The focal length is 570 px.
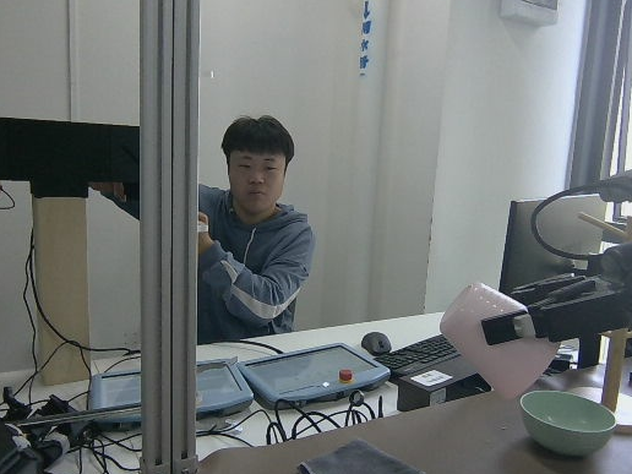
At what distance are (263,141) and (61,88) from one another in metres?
1.16

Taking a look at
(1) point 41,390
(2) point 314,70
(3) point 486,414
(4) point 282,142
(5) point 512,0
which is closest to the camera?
(3) point 486,414

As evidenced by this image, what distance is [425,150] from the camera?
2.45 metres

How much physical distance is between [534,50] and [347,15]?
2.948ft

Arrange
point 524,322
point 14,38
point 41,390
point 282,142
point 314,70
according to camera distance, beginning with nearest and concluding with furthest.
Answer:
point 524,322 → point 41,390 → point 282,142 → point 14,38 → point 314,70

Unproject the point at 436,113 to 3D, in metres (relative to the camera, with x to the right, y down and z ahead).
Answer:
(0.508, -0.521, 2.399)

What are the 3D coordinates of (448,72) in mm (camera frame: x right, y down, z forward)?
(555, -686, 2381)

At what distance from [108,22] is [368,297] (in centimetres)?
165.2

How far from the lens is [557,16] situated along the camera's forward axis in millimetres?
2699

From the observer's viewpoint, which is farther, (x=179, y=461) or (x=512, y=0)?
(x=512, y=0)

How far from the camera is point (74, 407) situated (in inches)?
43.05

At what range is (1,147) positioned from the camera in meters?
1.09

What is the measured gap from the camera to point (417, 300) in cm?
253.8

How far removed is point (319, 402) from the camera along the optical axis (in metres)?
1.15

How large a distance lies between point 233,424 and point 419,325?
0.80 meters

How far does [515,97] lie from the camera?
2.64 m

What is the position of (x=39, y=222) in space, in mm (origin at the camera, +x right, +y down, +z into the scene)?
(-549, -29, 1145)

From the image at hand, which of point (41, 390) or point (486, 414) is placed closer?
point (486, 414)

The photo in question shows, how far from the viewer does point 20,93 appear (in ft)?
7.30

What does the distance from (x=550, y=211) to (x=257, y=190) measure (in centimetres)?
81.1

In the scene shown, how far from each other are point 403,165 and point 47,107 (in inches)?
58.58

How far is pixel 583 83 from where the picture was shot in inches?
112.74

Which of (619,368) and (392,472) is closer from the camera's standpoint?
(392,472)
